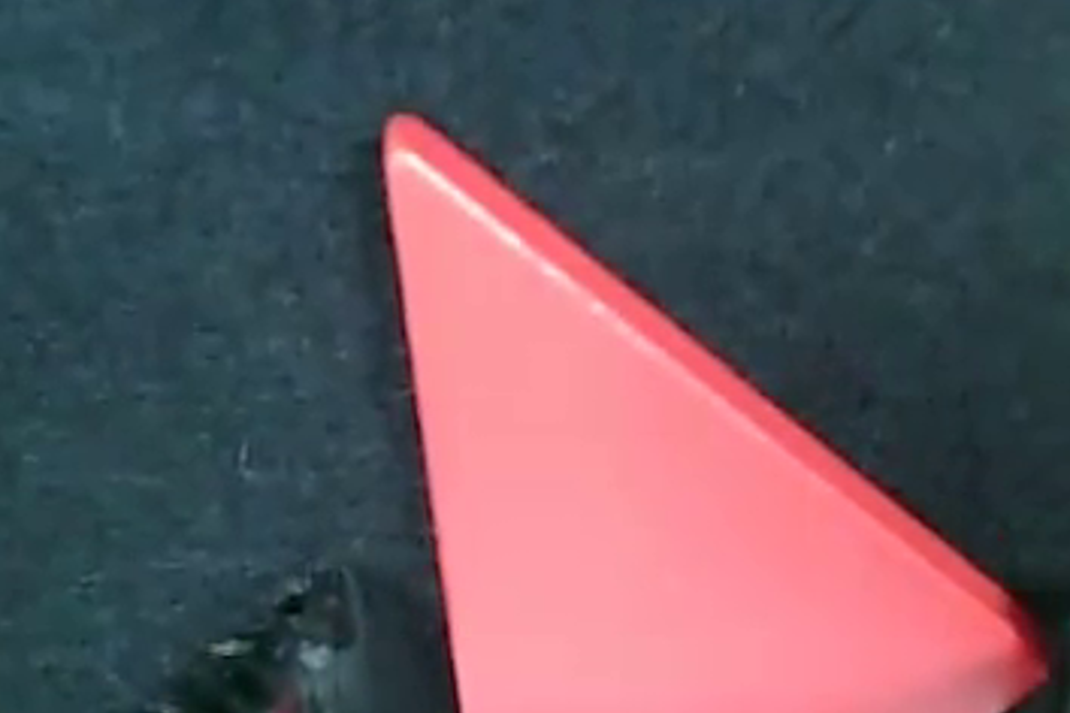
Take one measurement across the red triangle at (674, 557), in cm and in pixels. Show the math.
Actual size ≈ 4.0 cm
Endpoints: (443, 591), (916, 522)
Apparent size = sqrt((916 - 443)^2 + (591 - 522)^2) = 478 px
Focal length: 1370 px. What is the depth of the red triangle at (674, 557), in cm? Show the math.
Depth = focal length * actual size / apparent size = 1370 * 4.0 / 478 = 11.5 cm
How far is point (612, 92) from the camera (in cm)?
10.0
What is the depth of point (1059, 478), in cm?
11.4
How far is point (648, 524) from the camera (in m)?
0.113
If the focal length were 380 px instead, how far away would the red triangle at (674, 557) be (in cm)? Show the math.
Depth = focal length * actual size / apparent size = 380 * 4.0 / 478 = 3.2 cm
